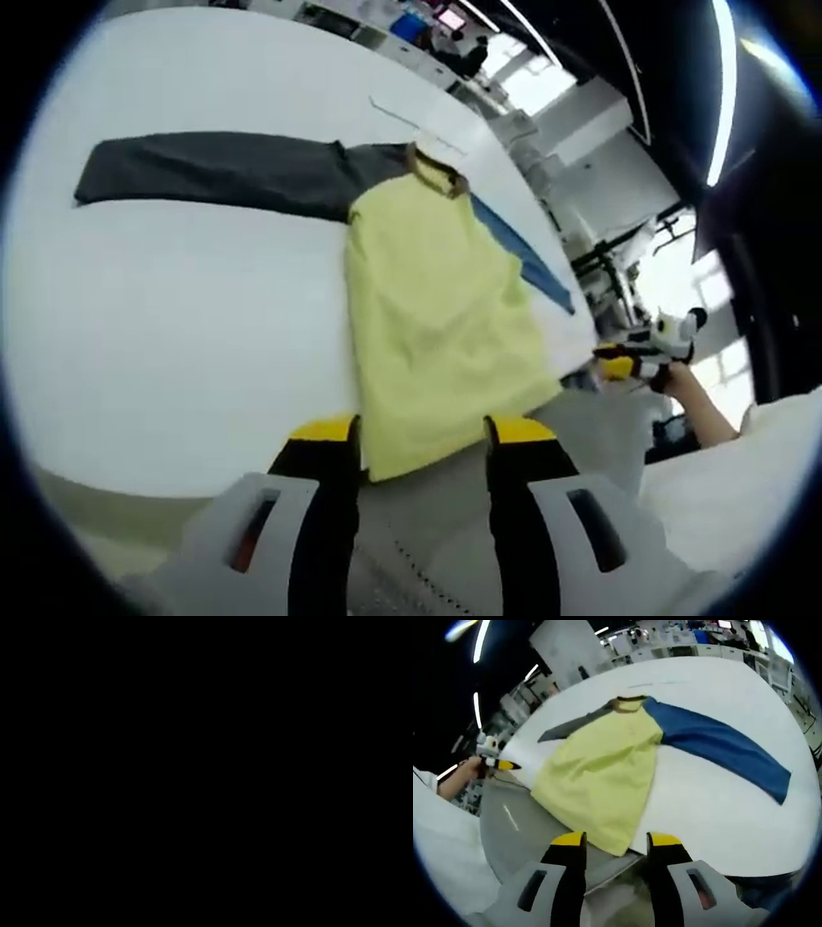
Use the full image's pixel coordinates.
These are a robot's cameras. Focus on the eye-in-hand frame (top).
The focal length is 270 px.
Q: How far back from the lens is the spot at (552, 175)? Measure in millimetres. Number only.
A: 3273
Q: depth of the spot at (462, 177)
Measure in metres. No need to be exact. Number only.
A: 0.47
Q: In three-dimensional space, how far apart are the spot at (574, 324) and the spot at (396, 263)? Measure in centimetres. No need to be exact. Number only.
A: 55
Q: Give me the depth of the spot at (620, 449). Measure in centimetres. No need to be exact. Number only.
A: 23
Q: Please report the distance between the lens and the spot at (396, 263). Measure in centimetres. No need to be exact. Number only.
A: 27
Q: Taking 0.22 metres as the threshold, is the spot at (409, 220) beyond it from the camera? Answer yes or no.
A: Yes.
